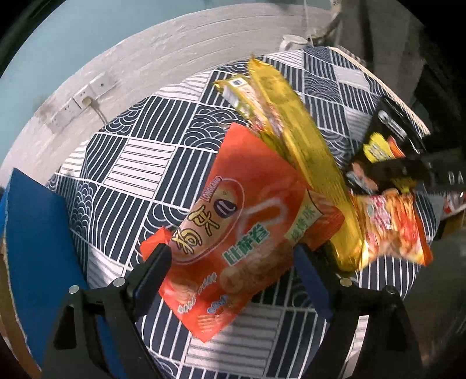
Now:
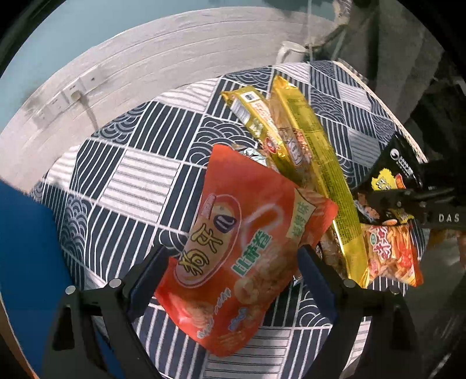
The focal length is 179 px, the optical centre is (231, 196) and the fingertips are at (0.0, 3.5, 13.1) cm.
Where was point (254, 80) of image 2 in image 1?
[246, 69]
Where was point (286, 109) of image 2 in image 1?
[259, 85]
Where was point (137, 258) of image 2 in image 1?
[132, 229]
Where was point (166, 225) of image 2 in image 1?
[160, 200]
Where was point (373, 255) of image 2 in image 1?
[370, 227]
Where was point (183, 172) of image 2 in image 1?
[178, 153]
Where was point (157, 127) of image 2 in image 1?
[155, 117]
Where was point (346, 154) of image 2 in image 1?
[343, 131]
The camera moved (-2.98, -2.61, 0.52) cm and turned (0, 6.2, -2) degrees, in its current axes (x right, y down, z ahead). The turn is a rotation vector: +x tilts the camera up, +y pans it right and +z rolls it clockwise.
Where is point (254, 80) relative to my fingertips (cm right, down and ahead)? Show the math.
In image 1: (246, 69)
Lens distortion: noticeable, but triangulation still works here
Corrected for the turn = (246, 69) rotated by (0, -6.2, 2) degrees = (231, 70)
Parallax in x = 231 - 254 = -23 px
Pixels from centre = 231 - 231 = 0 px
Depth = (focal length * move right - pixels from centre * move ahead) / parallax = (179 * (-2.98) - 0 * 0.52) / (-23) = (-533.42 - 0) / (-23) = -533.42 / (-23) = 23.2 cm
Right of the camera ~ 3.6 cm
Down from the camera ~ -17.8 cm
From the fingertips = (right, down, depth) - fingertips = (3.6, -17.8, 23.2) - (0.0, 3.5, 13.1) = (3.6, -21.3, 10.1) cm
Between the fingers? no
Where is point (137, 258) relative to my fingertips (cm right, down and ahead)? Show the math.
In image 1: (132, 229)
Lens distortion: noticeable, but triangulation still works here
Corrected for the turn = (132, 229) rotated by (0, -6.2, 2) degrees = (104, 227)
Parallax in x = 104 - 137 = -33 px
Pixels from centre = 104 - 231 = -127 px
Depth = (focal length * move right - pixels from centre * move ahead) / parallax = (179 * (-2.98) - (-127) * 0.52) / (-33) = (-533.42 - (-66.04)) / (-33) = -467.38 / (-33) = 14.2 cm
Right of the camera ~ -8.7 cm
Down from the camera ~ 5.7 cm
From the fingertips = (right, down, depth) - fingertips = (-8.7, 5.7, 14.2) - (0.0, 3.5, 13.1) = (-8.7, 2.2, 1.1) cm
Between the fingers? no
